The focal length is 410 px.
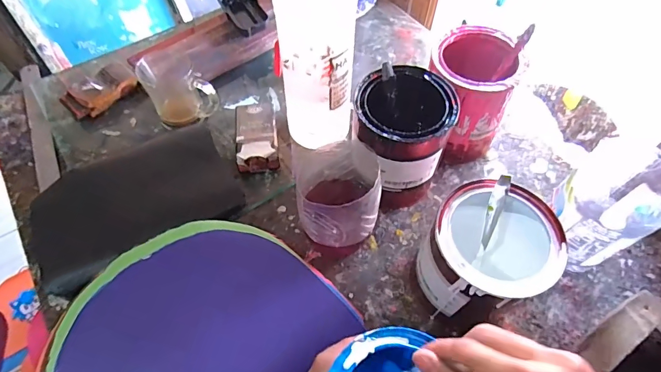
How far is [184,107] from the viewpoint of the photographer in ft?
1.91

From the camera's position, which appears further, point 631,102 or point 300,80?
point 631,102

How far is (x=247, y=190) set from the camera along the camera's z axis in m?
0.53

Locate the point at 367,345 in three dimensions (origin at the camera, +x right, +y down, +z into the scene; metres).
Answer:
(0.028, 0.119, 0.302)

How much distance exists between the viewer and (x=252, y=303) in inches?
17.97

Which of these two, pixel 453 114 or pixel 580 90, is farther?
pixel 580 90

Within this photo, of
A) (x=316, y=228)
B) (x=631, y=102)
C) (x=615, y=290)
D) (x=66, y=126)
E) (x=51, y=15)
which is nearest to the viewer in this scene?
(x=316, y=228)

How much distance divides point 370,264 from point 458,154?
7.47 inches

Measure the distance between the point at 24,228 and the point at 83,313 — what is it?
0.16 m

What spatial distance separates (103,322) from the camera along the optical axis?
425 millimetres

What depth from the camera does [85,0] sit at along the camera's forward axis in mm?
1227

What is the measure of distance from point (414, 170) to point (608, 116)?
831 mm

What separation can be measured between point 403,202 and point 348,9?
0.23 m

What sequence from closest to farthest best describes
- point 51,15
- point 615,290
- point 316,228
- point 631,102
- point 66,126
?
1. point 316,228
2. point 615,290
3. point 66,126
4. point 631,102
5. point 51,15

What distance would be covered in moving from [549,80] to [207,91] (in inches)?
36.82

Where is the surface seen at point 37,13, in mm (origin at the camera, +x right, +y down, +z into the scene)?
(-836, -492, 1158)

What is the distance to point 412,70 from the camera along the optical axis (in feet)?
1.52

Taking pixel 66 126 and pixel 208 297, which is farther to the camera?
pixel 66 126

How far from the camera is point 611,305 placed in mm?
451

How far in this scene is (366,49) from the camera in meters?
0.67

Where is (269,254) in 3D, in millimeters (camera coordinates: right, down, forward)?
(-69, 77, 460)

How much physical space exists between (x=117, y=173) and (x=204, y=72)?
0.663ft

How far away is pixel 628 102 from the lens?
982 mm
